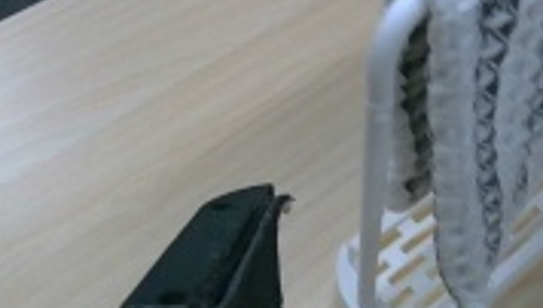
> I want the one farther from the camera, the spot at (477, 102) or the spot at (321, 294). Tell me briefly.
Looks like the spot at (321, 294).
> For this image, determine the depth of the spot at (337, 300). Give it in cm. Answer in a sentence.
Its depth is about 31.4 cm.
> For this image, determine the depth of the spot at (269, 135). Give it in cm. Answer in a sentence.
The camera is 38.0 cm from the spot at (269, 135).
